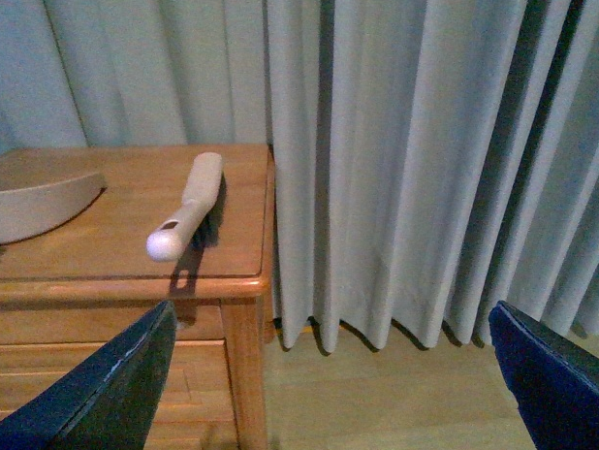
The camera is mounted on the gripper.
- In three-dimensional space, how far apart are the wooden floor near (376, 409) and the spot at (254, 330), in cm?
- About 50.9 centimetres.
- Please compute the straight-line distance between the spot at (437, 295) and the spot at (179, 12). Use cm.
- Approximately 73.7 centimetres.
- How far into the scene is the wooden floor near (376, 409), counting from the camera, in cm?
- Depth: 80.2 centimetres.
- What's the distance between the spot at (283, 74) and the spot at (418, 211), in cm?
- Estimated: 37.2 centimetres.
- What's the range from the camera to the spot at (418, 211), in cm?
- The camera is 76.8 centimetres from the spot at (418, 211).
- Compute the depth of the spot at (283, 74) in camera coordinates. Use cm.
- Its depth is about 61.3 centimetres.
- Work out how far the spot at (254, 330) is from the camera's viewpoint. Use cm.
- Its depth is about 42.7 centimetres.
- Distance of the spot at (437, 295) from the lens, in cm?
- Roughly 84.8 centimetres.
